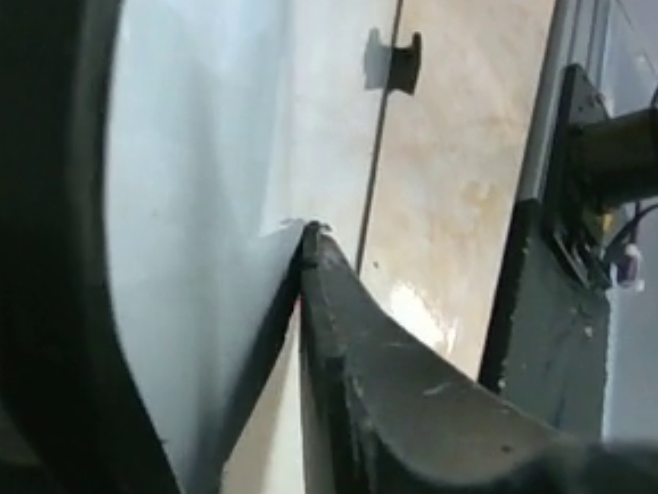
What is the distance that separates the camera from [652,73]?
93.7cm

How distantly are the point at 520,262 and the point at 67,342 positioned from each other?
1.708 feet

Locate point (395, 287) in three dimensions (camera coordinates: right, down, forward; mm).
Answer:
(30, 19, 435)

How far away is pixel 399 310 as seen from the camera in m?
0.435

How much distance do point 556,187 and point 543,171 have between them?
0.050 ft

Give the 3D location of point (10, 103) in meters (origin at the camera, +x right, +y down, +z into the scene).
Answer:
(-0.020, -0.009, 0.054)

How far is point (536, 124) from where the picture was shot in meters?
0.641

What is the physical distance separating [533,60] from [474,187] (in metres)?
0.180

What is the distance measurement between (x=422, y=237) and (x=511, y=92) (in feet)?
0.643

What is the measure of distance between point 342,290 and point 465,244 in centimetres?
39.8

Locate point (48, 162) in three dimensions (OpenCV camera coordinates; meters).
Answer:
(-0.017, -0.005, 0.054)

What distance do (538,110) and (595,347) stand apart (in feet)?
0.555

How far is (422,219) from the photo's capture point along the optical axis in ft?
1.549

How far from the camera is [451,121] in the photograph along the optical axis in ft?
1.737

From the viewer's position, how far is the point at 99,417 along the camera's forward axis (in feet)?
0.195

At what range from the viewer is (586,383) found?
59.4cm

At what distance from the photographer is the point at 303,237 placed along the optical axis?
5.77 inches

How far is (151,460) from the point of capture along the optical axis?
0.222 ft
